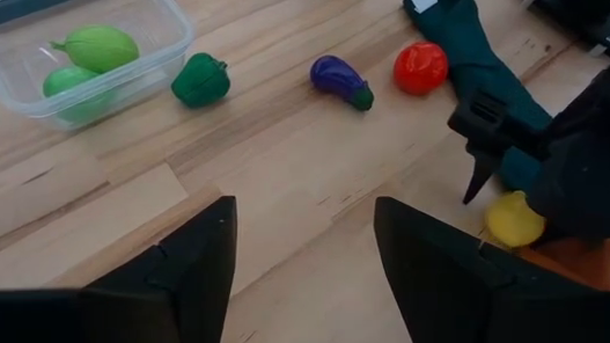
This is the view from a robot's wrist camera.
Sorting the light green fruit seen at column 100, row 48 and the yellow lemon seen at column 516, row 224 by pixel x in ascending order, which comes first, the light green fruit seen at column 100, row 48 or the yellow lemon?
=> the light green fruit
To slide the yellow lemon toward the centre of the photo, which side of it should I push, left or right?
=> right
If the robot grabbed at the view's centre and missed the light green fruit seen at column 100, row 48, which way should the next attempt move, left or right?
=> left
